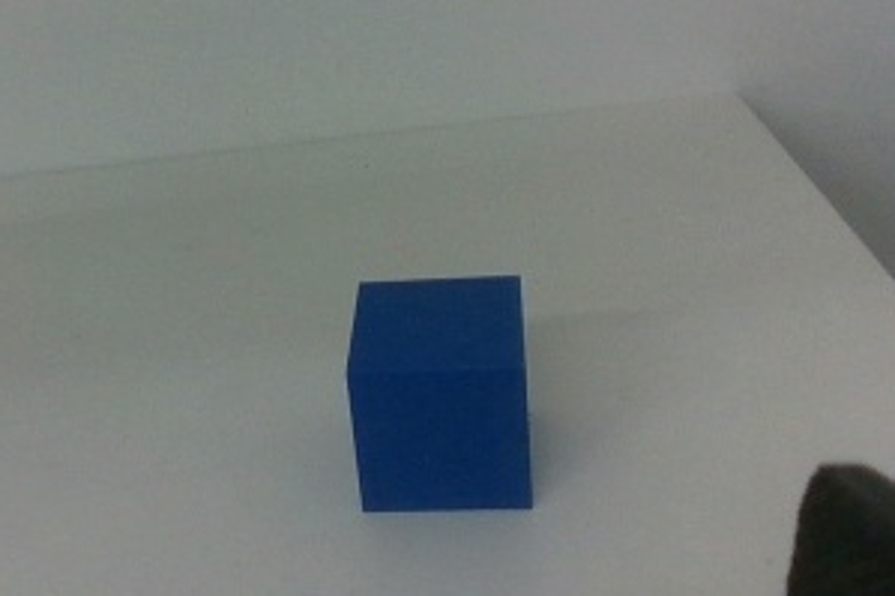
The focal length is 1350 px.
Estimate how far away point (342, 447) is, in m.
0.426
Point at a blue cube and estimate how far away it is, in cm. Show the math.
Location: (438, 366)
Opposite edges: (432, 279), (443, 506)
Apparent size = sqrt((443 - 432)^2 + (506 - 279)^2) = 227 px
Real size: about 6.7 cm
Distance from the camera = focal length * real size / apparent size = 1350 * 6.7 / 227 = 39.8 cm
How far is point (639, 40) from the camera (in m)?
0.625
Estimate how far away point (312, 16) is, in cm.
61.4
